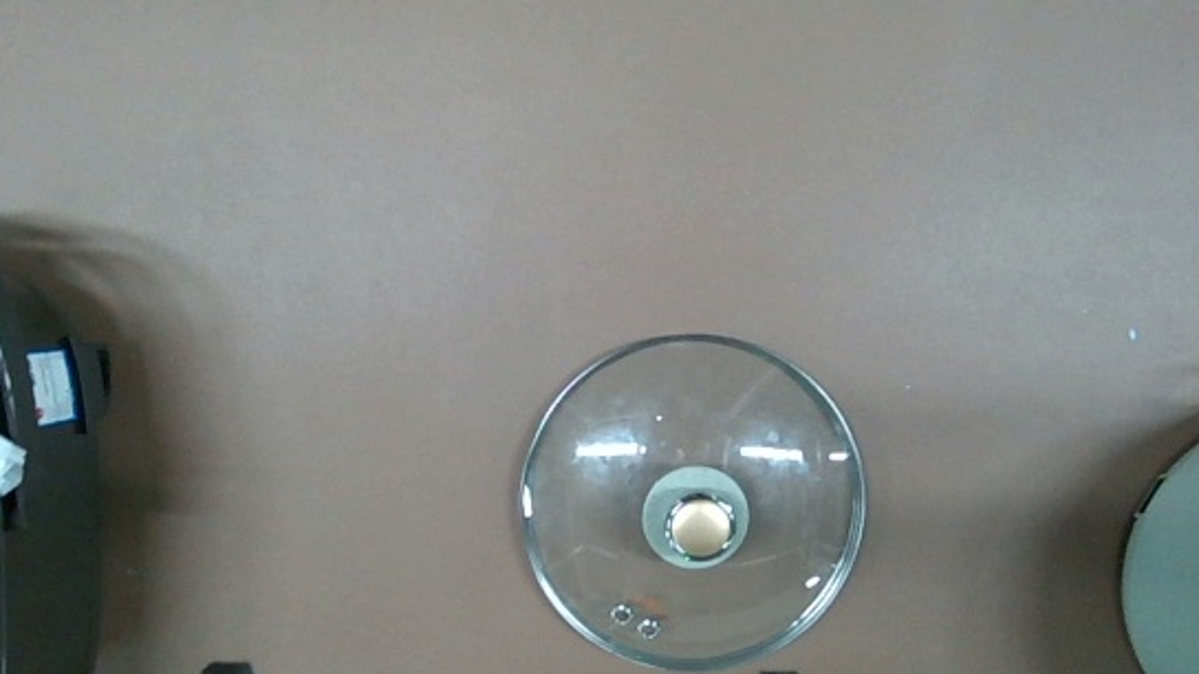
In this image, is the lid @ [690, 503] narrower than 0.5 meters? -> yes
